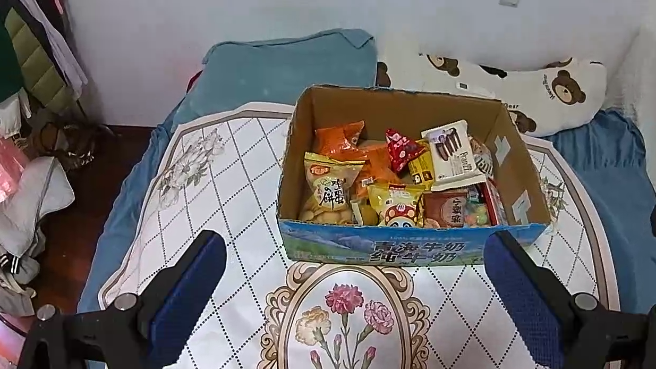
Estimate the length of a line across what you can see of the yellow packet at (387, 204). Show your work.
Actual size ≈ 6.8 cm
Opposite edges: (370, 204), (420, 206)
Size in pixels = √((420 - 370)² + (206 - 204)²) = 50 px
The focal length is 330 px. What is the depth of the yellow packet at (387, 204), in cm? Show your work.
Distance from the camera = focal length · actual size / size in pixels = 330 · 6.8 / 50 = 44.9 cm
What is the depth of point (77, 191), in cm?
133.7
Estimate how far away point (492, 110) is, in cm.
52.1
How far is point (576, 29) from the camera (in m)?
1.07
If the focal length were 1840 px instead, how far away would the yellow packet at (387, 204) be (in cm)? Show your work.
Distance from the camera = focal length · actual size / size in pixels = 1840 · 6.8 / 50 = 250.2 cm
